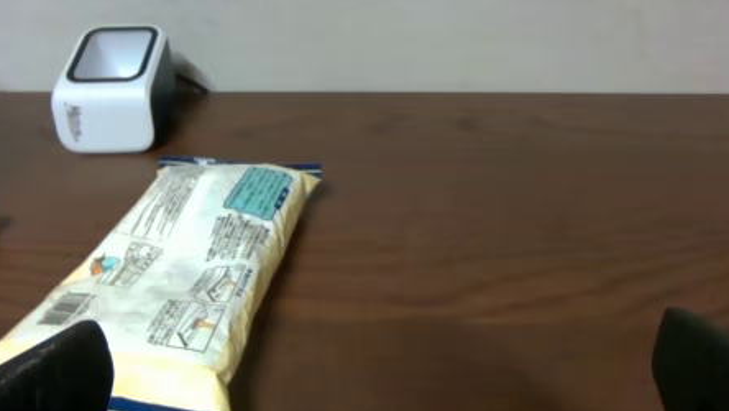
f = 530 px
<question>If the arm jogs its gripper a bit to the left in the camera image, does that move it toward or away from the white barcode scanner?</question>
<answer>toward</answer>
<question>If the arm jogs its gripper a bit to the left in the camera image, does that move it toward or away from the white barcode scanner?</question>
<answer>toward</answer>
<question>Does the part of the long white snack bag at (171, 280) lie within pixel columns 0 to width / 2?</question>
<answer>yes</answer>
